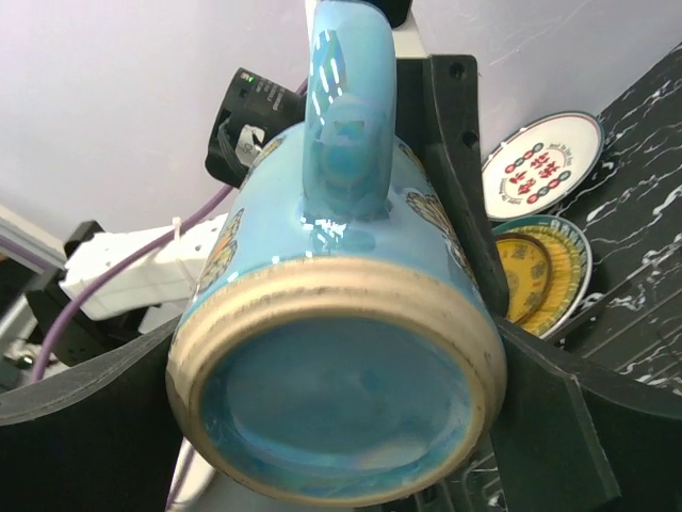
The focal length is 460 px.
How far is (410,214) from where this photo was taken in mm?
115

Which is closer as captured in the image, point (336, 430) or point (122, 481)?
point (122, 481)

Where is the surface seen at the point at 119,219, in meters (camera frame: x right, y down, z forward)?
(-0.341, -0.057, 0.713)

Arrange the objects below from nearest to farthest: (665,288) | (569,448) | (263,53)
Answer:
(569,448), (665,288), (263,53)

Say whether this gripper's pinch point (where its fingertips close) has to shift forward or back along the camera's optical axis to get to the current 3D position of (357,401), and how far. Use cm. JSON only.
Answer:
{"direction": "back", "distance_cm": 4.3}

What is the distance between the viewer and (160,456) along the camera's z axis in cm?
10.8

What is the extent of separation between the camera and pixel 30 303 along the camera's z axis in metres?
0.39

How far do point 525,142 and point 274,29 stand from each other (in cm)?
40.9

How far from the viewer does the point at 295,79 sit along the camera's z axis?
64.0 cm

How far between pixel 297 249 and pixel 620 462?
0.07 meters

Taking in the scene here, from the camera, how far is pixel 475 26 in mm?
641

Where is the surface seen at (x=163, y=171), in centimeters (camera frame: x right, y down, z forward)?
(-26.2, -12.5, 68.3)

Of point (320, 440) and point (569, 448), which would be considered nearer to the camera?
point (569, 448)

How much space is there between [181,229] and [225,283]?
0.30 meters

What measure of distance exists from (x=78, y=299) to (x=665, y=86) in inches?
28.20

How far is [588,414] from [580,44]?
75.4 centimetres

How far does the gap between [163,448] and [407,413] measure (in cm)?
5.9

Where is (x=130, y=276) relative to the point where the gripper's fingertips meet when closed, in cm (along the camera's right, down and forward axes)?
(-16.7, -0.4, 22.0)

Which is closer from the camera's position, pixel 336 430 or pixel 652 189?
pixel 336 430

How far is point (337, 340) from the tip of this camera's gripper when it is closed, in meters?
0.05

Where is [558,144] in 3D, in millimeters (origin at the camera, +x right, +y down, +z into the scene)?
(316, -162, 666)

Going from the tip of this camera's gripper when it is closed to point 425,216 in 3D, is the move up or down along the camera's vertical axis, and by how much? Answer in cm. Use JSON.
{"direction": "up", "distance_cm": 3.1}

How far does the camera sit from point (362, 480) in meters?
0.11

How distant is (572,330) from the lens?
0.49m

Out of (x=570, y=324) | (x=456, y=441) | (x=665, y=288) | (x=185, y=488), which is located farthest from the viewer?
(x=185, y=488)

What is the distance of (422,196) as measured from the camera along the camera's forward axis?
0.444 ft

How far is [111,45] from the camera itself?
1.921 feet
